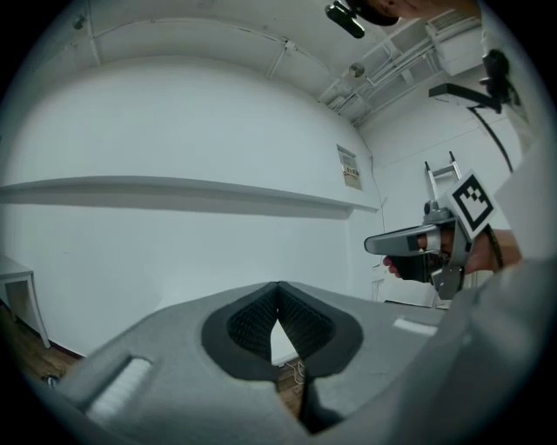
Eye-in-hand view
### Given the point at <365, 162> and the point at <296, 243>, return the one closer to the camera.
The point at <296, 243>.

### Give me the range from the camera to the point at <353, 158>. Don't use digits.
One hundred fifty-five centimetres.

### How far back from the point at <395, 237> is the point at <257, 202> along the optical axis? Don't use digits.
Eighty-seven centimetres.

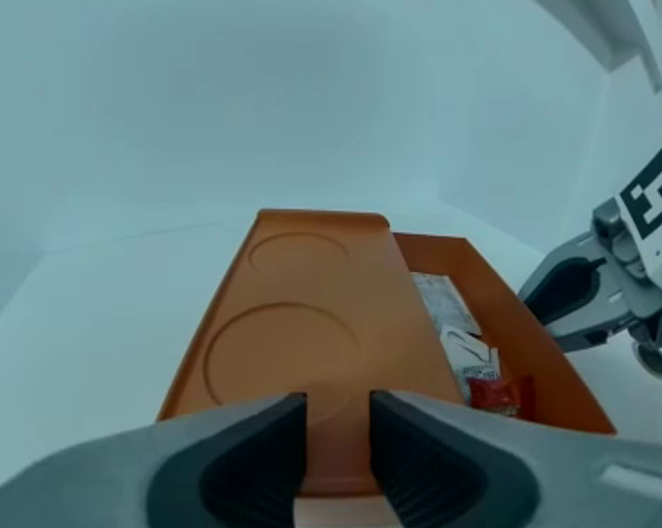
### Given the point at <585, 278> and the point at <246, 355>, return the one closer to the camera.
The point at <246, 355>.

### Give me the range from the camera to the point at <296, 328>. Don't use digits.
Fourteen centimetres.

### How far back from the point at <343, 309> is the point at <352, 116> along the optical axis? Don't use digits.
Thirty centimetres.

